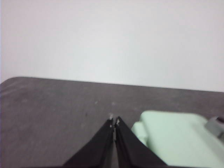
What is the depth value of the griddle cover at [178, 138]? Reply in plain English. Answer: The griddle cover at [178, 138] lies at roughly 31.2 cm from the camera.
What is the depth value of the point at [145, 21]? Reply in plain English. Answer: The point at [145, 21] lies at roughly 66.0 cm from the camera.
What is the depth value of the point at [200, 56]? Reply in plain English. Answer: The point at [200, 56] lies at roughly 74.8 cm from the camera.
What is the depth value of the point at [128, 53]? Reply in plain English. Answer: The point at [128, 53] lies at roughly 70.8 cm from the camera.
